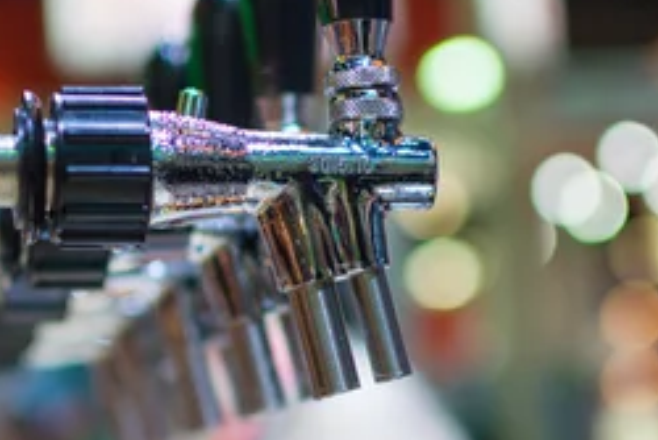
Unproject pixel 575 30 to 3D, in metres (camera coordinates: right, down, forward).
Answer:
(1.38, -1.06, 10.37)

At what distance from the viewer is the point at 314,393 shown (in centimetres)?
87

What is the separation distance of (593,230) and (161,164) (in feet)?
35.0

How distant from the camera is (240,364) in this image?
100cm

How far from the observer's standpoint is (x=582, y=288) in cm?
1120

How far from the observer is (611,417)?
10.1m

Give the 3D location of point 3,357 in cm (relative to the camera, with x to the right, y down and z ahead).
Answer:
(-20, 9, 116)

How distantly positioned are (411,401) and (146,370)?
2.00 m

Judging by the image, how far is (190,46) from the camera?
1098 mm

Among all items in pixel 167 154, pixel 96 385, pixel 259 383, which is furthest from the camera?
pixel 96 385

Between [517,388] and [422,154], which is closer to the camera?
[422,154]

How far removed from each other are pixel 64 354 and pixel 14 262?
32 centimetres

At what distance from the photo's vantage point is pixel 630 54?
10540 millimetres

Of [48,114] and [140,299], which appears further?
[140,299]

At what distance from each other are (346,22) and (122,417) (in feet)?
1.73

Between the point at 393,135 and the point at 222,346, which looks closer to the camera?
the point at 393,135

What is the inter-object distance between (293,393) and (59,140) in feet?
0.88

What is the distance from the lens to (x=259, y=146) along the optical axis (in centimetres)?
78

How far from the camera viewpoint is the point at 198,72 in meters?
1.08

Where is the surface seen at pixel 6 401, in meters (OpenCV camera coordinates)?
(-0.71, 0.40, 4.12)

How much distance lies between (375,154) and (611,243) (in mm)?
10643

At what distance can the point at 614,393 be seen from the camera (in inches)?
421

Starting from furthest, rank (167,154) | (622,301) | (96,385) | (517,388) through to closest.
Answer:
(622,301) > (517,388) > (96,385) > (167,154)
